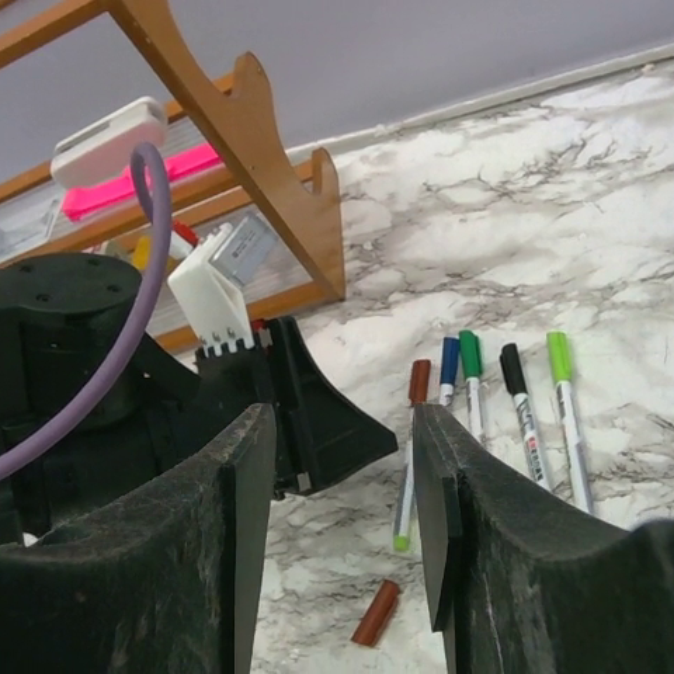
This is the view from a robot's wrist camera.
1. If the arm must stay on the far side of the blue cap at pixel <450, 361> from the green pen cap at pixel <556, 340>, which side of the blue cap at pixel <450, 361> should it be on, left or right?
left
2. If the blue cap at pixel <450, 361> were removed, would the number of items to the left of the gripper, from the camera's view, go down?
no
